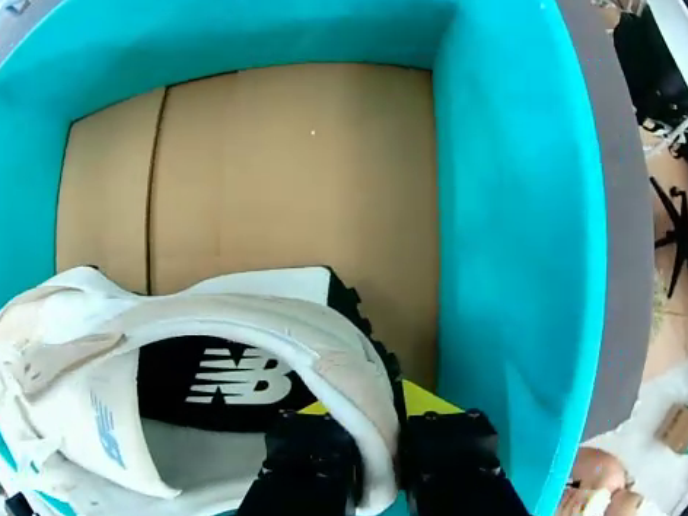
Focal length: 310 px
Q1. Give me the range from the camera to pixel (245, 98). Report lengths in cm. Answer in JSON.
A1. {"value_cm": 19.7}

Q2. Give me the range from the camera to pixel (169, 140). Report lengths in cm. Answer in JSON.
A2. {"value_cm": 19.9}

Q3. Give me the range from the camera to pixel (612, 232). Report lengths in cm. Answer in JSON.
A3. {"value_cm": 19.0}

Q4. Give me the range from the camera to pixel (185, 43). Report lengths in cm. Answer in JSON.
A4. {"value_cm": 15.1}

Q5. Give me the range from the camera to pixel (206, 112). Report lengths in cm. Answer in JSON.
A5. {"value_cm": 19.8}

